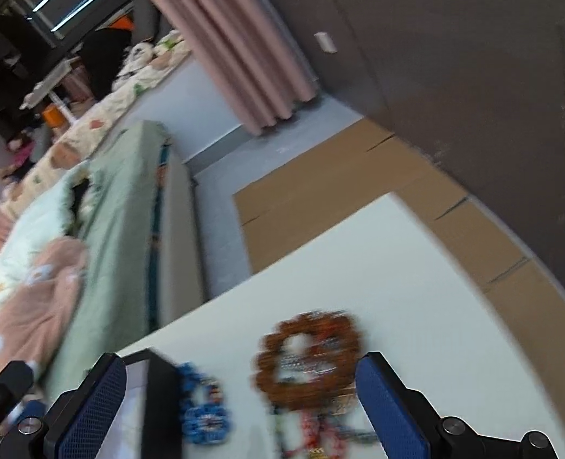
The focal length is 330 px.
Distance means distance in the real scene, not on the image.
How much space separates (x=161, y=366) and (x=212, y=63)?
1.394 m

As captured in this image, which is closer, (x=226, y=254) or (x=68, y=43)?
(x=226, y=254)

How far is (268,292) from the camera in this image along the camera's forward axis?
336 millimetres

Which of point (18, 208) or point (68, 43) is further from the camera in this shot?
point (68, 43)

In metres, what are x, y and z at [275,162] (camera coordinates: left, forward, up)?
(0.026, 1.456, 0.294)

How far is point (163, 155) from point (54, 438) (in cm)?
142.7

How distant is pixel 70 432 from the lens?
56 mm

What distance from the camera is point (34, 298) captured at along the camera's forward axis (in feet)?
1.812

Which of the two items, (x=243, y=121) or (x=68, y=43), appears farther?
(x=68, y=43)

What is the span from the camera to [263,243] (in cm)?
111.8

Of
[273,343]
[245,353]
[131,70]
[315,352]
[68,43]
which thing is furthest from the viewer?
[68,43]

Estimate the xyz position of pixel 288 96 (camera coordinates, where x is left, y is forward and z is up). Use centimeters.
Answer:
(-4.5, 157.6, 66.2)

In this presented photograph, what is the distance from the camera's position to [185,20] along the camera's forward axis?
1211 mm

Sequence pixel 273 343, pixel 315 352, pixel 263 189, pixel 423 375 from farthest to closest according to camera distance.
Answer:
pixel 263 189, pixel 273 343, pixel 315 352, pixel 423 375

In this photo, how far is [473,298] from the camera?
0.733 feet

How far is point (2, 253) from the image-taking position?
0.819 metres

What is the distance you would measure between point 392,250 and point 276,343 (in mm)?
134

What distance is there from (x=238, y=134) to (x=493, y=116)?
1.385 meters

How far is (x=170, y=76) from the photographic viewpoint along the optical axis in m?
1.472

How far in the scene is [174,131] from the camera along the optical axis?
1.637 metres

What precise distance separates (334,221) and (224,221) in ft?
1.630

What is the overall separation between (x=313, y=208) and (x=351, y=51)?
0.575m

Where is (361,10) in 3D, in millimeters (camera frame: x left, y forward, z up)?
(-233, 756, 602)
